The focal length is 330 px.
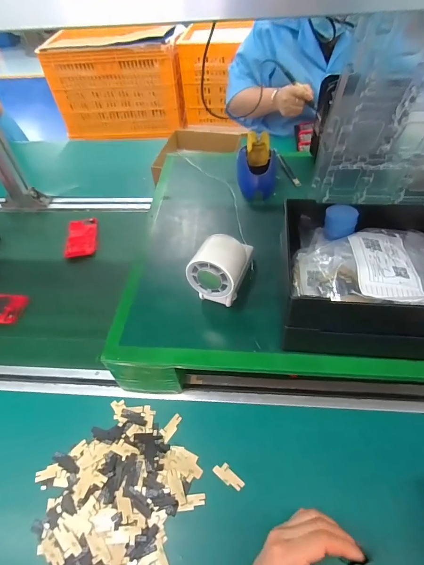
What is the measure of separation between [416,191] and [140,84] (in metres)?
1.562

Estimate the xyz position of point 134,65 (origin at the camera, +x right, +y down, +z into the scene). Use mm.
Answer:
(-359, -1000, 1513)

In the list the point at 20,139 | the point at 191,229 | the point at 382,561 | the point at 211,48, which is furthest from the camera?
the point at 211,48

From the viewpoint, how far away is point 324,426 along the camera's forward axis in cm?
43.9

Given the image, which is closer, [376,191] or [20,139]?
[376,191]

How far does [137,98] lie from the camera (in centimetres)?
162.7

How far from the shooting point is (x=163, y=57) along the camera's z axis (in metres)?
1.467

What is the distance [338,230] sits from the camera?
0.403 m

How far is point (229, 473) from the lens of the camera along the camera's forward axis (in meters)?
0.416

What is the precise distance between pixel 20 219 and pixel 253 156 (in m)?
0.581

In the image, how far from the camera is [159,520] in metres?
0.388

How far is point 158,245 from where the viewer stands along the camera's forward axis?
53.8 centimetres

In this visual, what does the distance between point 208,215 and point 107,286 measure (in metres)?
0.266

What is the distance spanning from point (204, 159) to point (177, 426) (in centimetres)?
53.4

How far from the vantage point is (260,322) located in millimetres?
432

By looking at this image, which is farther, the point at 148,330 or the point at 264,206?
the point at 264,206

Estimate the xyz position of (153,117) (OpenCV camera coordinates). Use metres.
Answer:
(-0.299, -0.852, 1.689)

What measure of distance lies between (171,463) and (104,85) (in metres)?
1.708

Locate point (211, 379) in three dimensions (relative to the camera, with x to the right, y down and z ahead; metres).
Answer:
(-0.001, 0.146, 0.496)

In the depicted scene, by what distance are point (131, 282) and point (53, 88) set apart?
1.562 m

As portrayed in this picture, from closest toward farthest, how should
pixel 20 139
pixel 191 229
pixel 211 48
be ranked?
pixel 191 229 < pixel 20 139 < pixel 211 48

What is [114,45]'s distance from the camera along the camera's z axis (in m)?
1.458

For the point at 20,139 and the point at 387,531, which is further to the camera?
the point at 20,139
